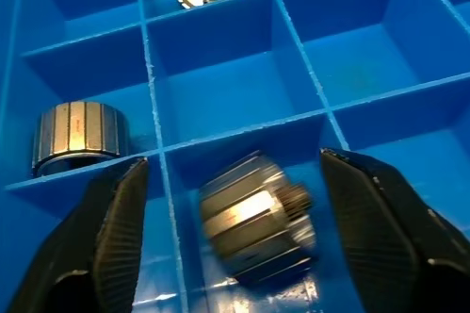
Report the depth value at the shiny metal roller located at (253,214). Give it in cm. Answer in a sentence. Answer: The depth is 10.7 cm.
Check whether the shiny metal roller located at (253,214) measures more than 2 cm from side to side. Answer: Yes.
